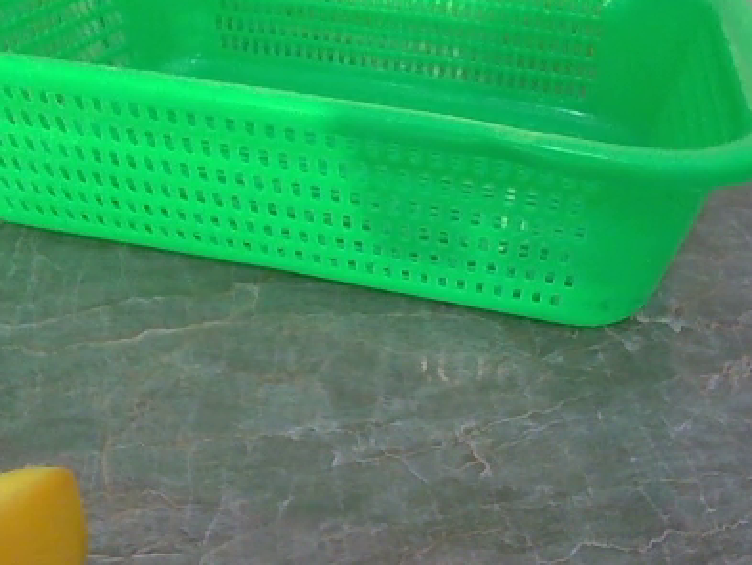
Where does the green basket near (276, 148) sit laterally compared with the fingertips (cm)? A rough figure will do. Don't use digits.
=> left by six centimetres
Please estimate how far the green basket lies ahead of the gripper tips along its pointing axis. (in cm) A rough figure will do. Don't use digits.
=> seventeen centimetres
